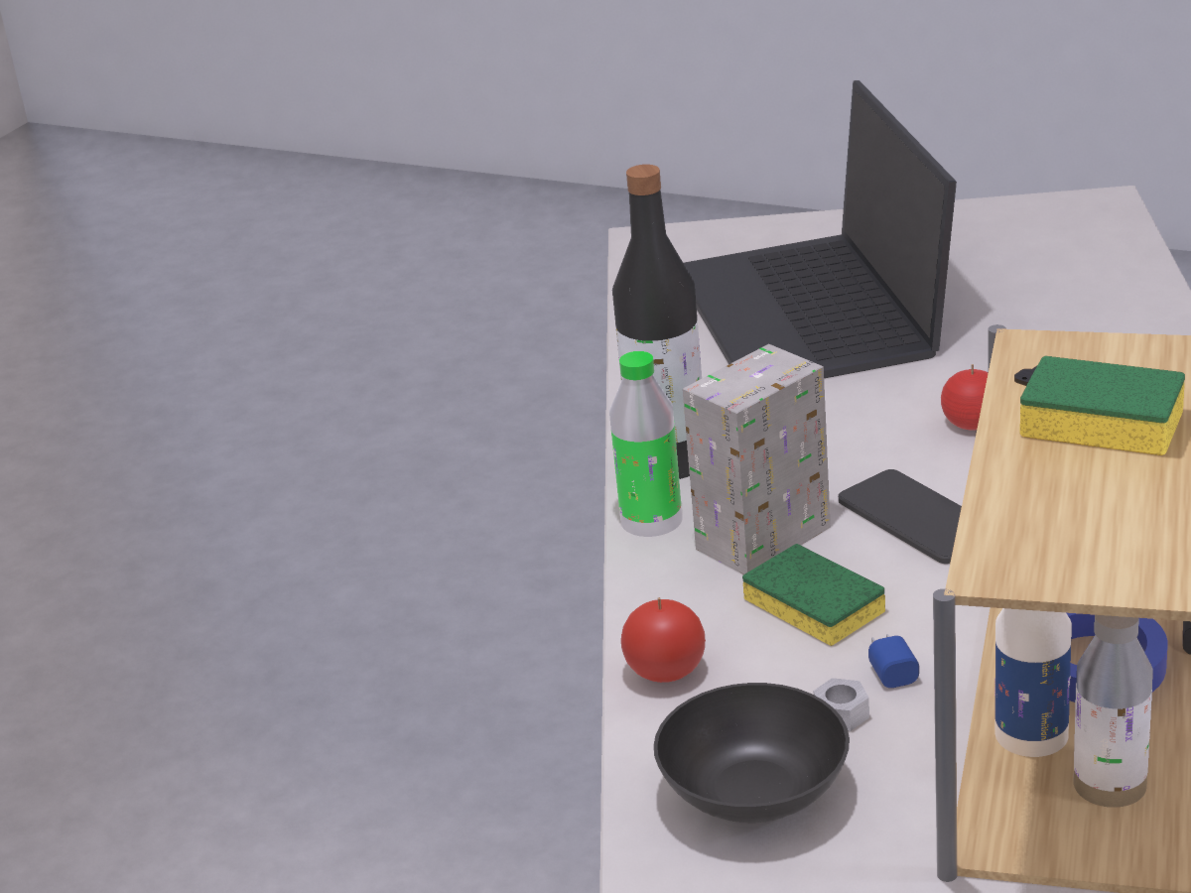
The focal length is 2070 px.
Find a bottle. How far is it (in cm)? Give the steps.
Position in the image: (1113, 714)
Endpoints: (1075, 709), (1150, 713)
Size in the image = √((1150 − 1075)² + (713 − 709)²) = 75 px
True size ≈ 5.2 cm
Depth = focal length × true size / size in the image = 2070 × 5.2 / 75 = 143.5 cm
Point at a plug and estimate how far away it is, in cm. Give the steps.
Position in the image: (893, 661)
Endpoints: (880, 639), (906, 683)
Size in the image = √((906 − 880)² + (683 − 639)²) = 51 px
True size ≈ 4.1 cm
Depth = focal length × true size / size in the image = 2070 × 4.1 / 51 = 166.4 cm
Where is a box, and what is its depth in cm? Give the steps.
Position in the image: (757, 457)
Endpoints: (750, 354), (768, 559)
Size in the image = √((768 − 750)² + (559 − 354)²) = 206 px
True size ≈ 18.1 cm
Depth = focal length × true size / size in the image = 2070 × 18.1 / 206 = 181.9 cm
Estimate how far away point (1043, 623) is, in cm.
150.1
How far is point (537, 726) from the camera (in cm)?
318.9
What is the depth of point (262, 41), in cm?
522.0
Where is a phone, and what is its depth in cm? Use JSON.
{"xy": [906, 512], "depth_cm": 185.9}
